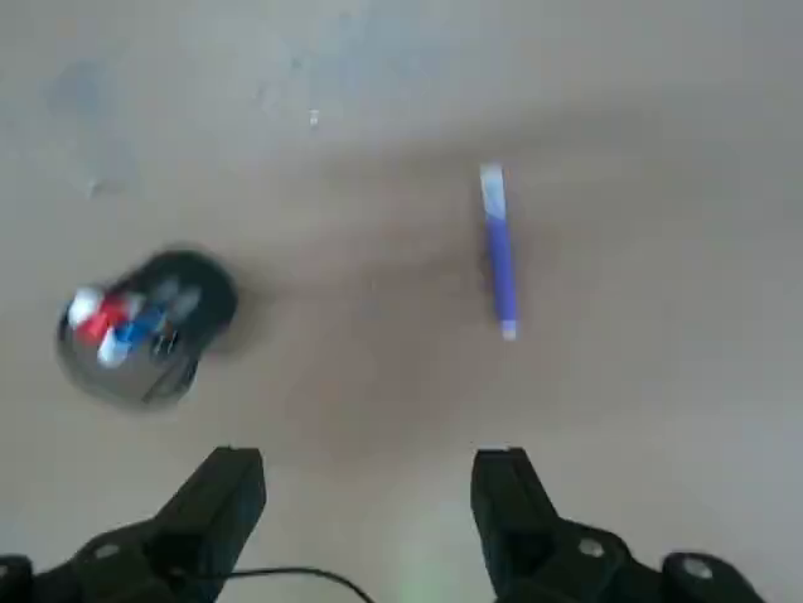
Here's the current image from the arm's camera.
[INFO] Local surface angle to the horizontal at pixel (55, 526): 0 degrees
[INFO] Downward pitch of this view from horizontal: 66 degrees
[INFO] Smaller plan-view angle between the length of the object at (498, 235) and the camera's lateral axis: 80 degrees
